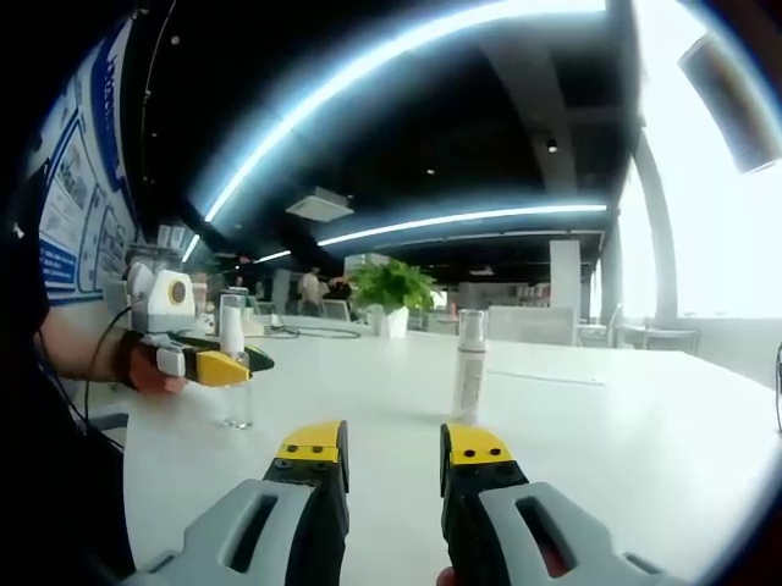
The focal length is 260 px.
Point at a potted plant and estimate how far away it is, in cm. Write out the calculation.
Pixel: (392, 287)
Edges: (363, 266), (408, 309)
Size in pixels = sqrt((408 - 363)**2 + (309 - 266)**2) = 62 px
Real size ~ 24.2 cm
Depth = focal length * real size / size in pixels = 260 * 24.2 / 62 = 101.5 cm
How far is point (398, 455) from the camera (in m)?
0.186
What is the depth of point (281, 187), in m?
3.419
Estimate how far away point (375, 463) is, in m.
0.173
